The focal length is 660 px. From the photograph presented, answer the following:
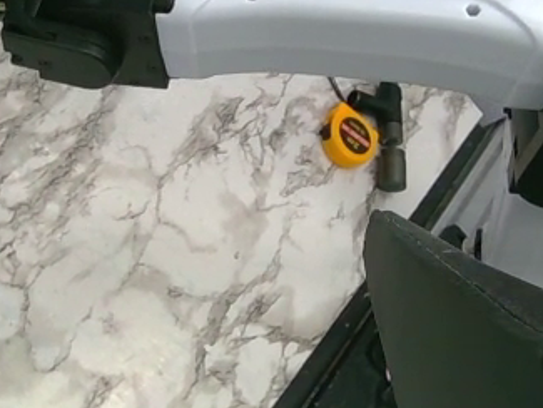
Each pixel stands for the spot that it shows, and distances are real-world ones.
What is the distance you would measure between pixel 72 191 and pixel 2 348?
0.417 feet

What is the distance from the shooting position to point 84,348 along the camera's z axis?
0.47m

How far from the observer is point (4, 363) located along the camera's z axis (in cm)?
43.6

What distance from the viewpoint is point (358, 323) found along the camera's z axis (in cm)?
63.0

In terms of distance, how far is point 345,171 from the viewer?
2.214 feet

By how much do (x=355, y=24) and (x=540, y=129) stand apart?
0.329ft

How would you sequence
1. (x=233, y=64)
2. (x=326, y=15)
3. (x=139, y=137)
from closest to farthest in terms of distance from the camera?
(x=326, y=15)
(x=233, y=64)
(x=139, y=137)

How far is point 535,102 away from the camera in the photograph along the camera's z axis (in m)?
0.30

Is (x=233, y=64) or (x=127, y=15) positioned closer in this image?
(x=127, y=15)

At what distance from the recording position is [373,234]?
0.15 m

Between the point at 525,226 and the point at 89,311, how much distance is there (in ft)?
0.99

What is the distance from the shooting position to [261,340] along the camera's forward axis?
0.56 m

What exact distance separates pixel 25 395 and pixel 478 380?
40.6 cm

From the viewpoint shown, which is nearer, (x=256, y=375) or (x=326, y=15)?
(x=326, y=15)

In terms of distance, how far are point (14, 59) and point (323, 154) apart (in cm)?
40.5

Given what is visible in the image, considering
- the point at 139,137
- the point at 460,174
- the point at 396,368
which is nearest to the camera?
the point at 396,368

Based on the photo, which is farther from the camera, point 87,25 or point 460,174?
point 460,174

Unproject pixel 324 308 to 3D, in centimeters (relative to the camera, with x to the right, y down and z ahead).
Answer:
(4.6, 9.3, 61.0)

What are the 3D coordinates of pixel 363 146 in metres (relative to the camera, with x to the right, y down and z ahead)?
(0.091, -0.059, 0.671)

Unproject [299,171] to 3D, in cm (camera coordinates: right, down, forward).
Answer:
(2.6, -3.2, 63.9)

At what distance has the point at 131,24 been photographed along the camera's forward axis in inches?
11.10

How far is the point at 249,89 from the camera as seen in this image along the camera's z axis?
24.91 inches
